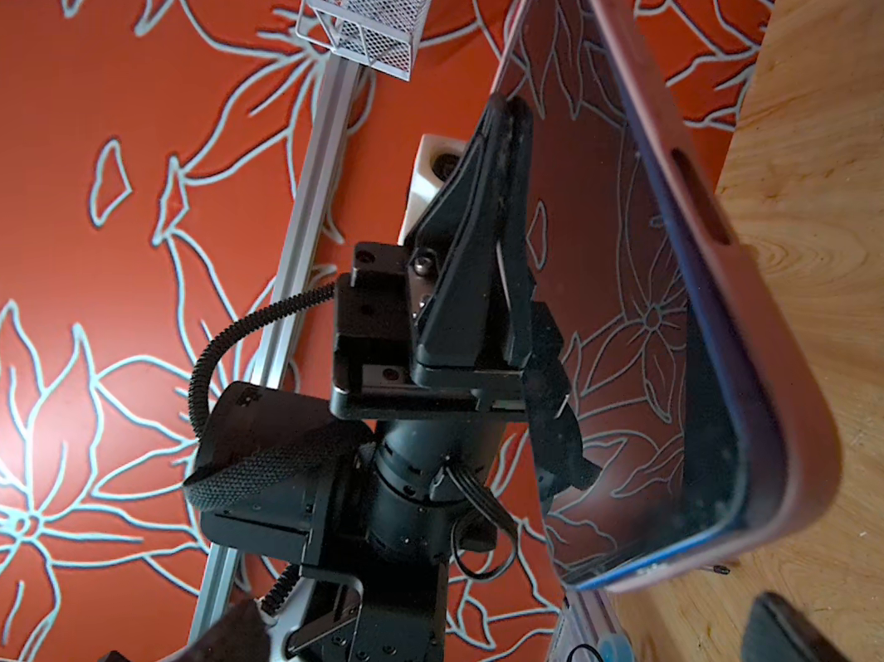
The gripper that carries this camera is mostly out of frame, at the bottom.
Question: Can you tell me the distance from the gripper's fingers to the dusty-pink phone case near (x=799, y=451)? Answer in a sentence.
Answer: Distance from the claw tips to the dusty-pink phone case near (x=799, y=451) is estimated at 5.4 centimetres.

